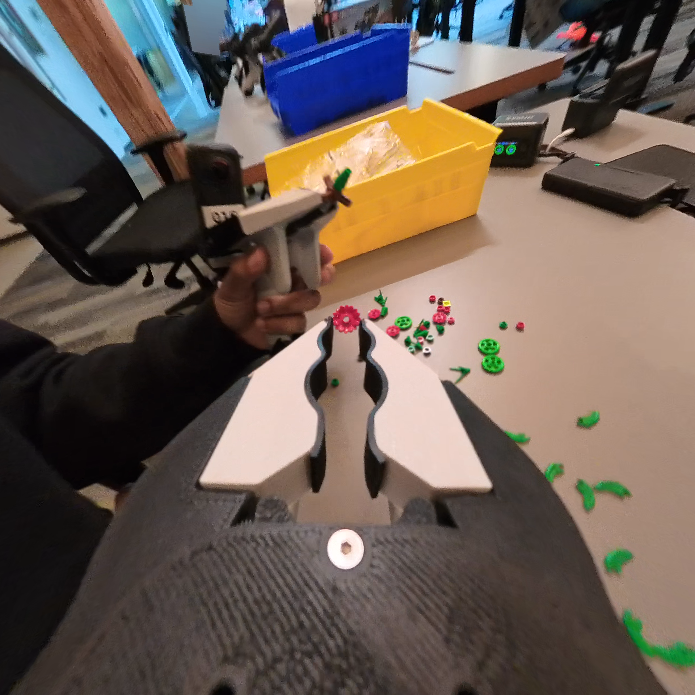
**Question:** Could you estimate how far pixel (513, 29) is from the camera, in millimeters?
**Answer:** 2299 millimeters.

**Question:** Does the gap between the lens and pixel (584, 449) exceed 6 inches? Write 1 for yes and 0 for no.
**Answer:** 1

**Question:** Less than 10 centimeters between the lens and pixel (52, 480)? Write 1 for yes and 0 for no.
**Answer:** 0

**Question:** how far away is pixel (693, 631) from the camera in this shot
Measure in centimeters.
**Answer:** Roughly 15.3 centimeters.

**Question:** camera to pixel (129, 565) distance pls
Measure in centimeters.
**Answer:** 5.1 centimeters or so.

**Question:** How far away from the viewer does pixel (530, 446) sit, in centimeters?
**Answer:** 22.5 centimeters or so.

